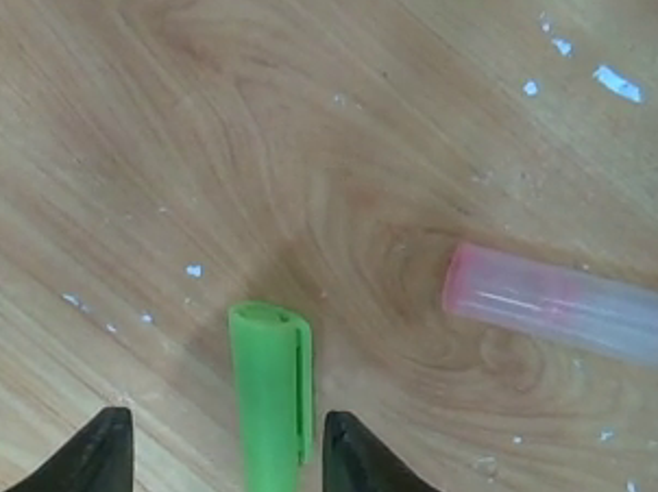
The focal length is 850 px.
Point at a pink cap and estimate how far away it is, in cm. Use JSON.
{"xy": [604, 316], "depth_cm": 14.0}
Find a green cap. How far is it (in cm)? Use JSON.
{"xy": [271, 338], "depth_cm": 15.3}
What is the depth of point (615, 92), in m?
0.134
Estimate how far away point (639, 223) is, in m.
0.143
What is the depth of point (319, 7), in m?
0.137
